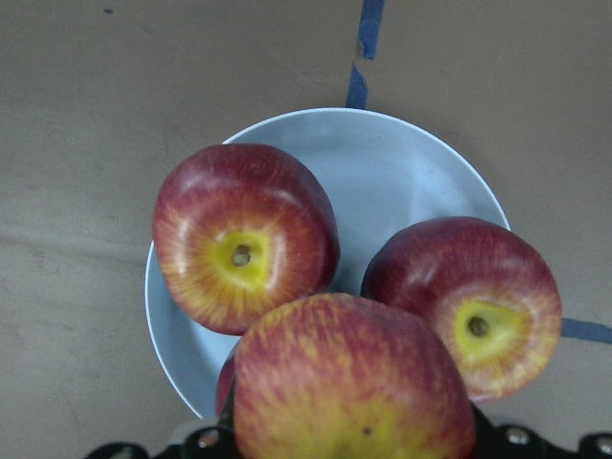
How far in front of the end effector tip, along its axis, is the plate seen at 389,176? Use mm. Roughly 70 millimetres ahead of the tips.
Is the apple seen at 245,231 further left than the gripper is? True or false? true
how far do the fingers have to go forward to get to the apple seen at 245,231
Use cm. 0.6 centimetres from the fingertips.
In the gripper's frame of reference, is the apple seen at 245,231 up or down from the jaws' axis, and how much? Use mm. You'd move 57 millimetres up.
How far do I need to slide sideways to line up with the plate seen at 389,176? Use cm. Estimate: 2.8 centimetres right.
